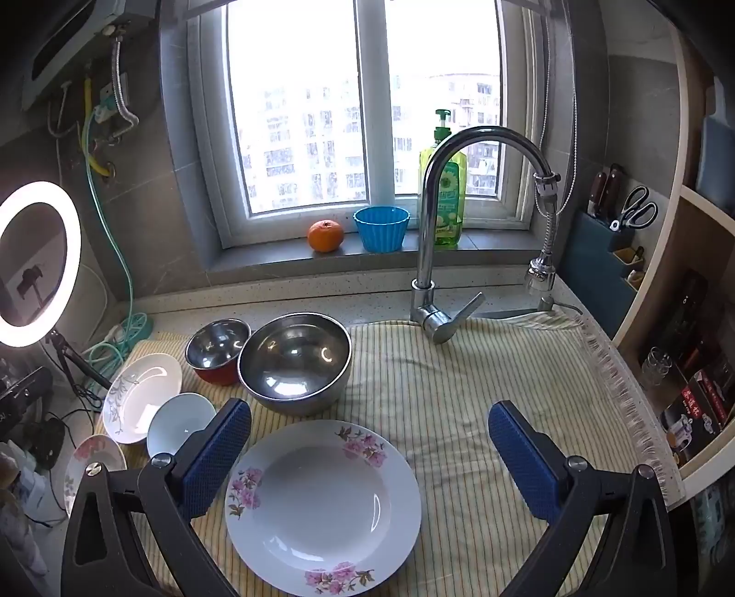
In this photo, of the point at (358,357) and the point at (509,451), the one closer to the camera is the point at (509,451).
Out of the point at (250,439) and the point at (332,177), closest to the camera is the point at (250,439).
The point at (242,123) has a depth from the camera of forty-seven centimetres.
